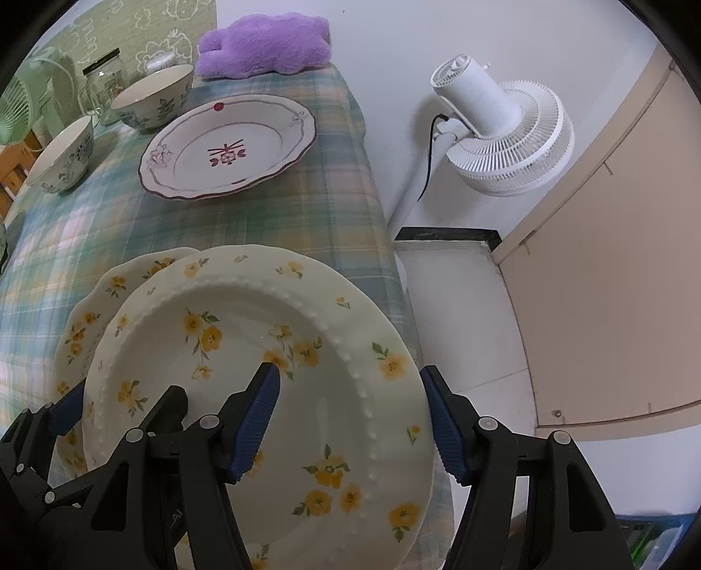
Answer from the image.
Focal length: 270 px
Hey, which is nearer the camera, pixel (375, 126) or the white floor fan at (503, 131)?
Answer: the white floor fan at (503, 131)
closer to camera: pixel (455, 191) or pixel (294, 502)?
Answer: pixel (294, 502)
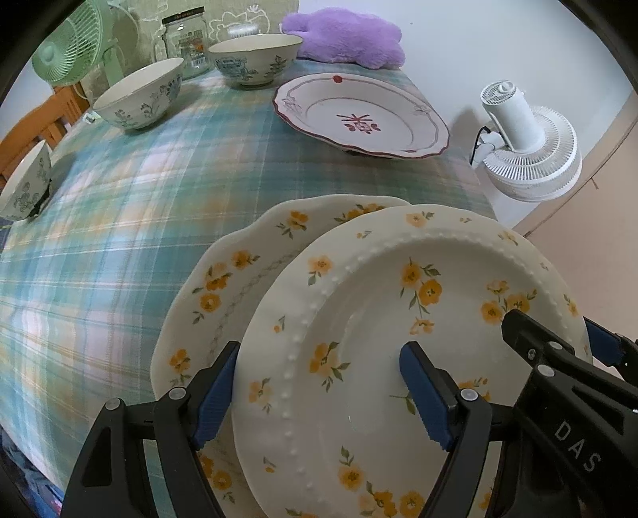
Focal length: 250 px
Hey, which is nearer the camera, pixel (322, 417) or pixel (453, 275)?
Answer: pixel (322, 417)
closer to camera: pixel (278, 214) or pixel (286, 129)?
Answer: pixel (278, 214)
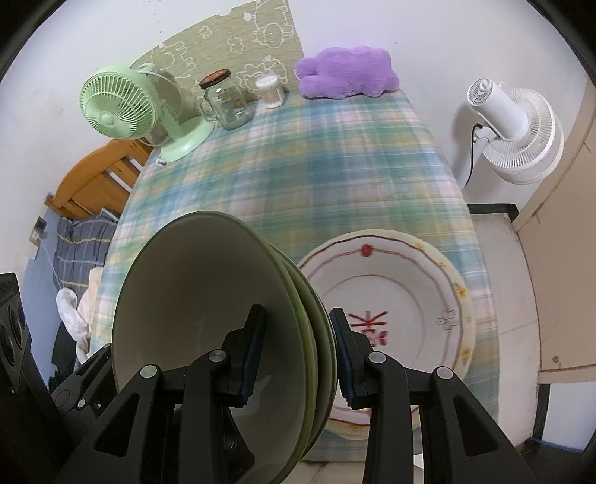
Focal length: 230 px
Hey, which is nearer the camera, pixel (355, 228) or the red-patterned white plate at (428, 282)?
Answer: the red-patterned white plate at (428, 282)
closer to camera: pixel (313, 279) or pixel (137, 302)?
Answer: pixel (137, 302)
